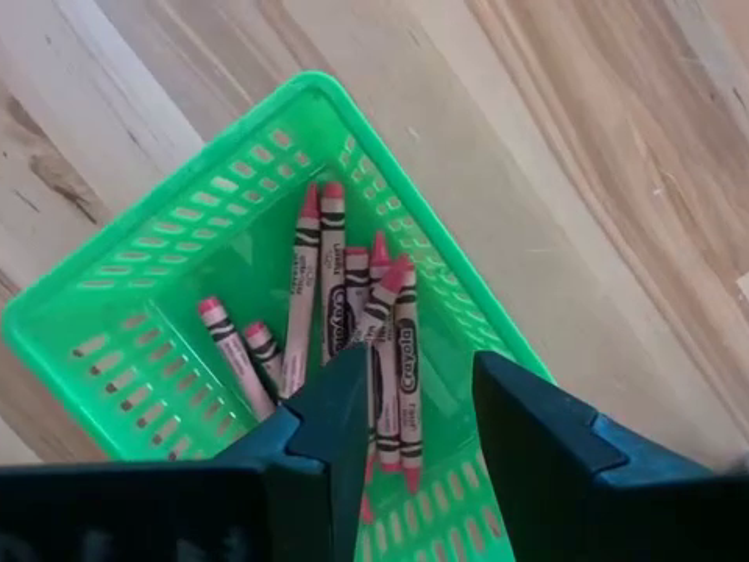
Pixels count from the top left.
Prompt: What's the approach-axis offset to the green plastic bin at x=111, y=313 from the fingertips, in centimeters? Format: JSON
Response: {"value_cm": 5.7}

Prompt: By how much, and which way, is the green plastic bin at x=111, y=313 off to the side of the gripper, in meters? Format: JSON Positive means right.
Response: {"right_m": -0.102}

